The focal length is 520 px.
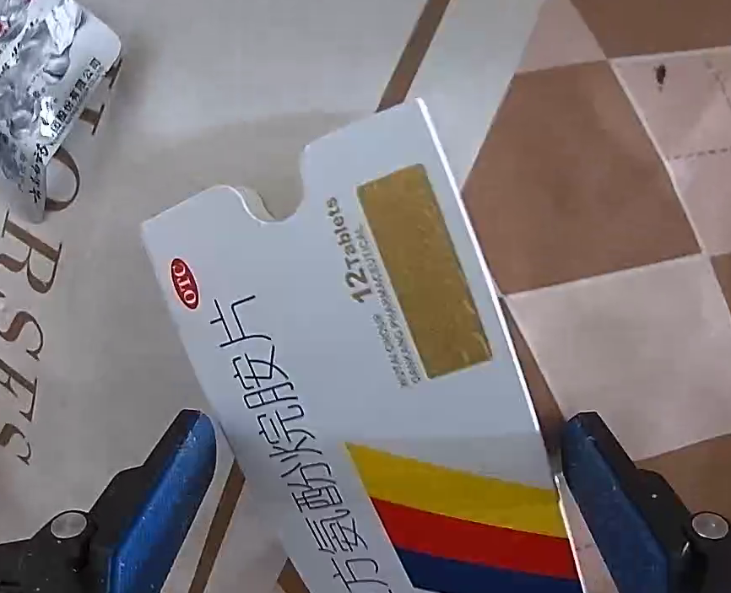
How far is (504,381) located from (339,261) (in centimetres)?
4.1

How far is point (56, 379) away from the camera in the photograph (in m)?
0.168

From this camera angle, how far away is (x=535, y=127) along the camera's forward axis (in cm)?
12.2

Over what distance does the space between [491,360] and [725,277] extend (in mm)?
76

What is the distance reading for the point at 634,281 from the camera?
0.122 meters

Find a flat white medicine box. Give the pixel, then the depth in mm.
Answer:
(382, 406), 108 mm

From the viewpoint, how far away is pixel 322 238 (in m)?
0.103

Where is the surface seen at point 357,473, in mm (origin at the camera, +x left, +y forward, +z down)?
(2, 113, 40)

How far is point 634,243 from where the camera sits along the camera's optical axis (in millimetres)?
121

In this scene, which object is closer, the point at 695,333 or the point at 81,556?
the point at 81,556

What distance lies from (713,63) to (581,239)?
0.212 ft

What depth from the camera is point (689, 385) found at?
0.123 m

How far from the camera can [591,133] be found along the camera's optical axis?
0.391 ft

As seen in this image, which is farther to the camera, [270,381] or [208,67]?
[208,67]

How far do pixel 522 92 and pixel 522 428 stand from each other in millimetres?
82

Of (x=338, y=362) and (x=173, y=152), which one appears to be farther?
(x=173, y=152)

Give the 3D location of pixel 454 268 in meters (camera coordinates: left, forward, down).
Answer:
(-0.017, 0.099, -0.005)

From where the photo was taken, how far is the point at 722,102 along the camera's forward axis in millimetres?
109
